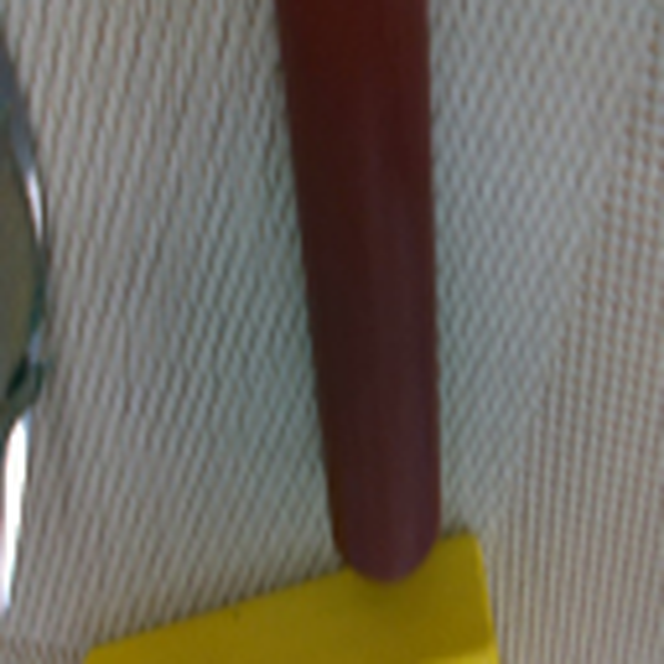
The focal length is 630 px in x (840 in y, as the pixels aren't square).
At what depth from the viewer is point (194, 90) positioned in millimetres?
88

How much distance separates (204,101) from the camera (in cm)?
8.9

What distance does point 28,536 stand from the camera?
4.43 inches

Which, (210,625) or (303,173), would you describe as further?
(210,625)

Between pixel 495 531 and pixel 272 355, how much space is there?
0.05 meters

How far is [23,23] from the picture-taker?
84 millimetres

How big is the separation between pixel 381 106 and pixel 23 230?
0.06 meters

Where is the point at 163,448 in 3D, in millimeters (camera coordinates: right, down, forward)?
(-29, 14, 108)

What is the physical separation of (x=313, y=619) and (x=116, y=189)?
0.07m

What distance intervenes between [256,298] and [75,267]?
27 millimetres

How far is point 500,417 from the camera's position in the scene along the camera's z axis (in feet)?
0.36

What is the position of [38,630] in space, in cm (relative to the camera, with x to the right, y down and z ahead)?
(-5.5, 4.1, 12.0)

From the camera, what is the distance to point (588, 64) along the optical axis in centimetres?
8.9

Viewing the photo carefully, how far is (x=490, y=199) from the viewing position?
0.10 m

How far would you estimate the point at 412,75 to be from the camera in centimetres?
7.8

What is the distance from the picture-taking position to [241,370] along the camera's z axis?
103 mm

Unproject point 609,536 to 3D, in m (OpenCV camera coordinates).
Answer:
(0.052, 0.028, 0.119)

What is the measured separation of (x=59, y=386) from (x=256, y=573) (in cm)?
4.3

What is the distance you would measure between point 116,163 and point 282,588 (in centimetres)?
6.5
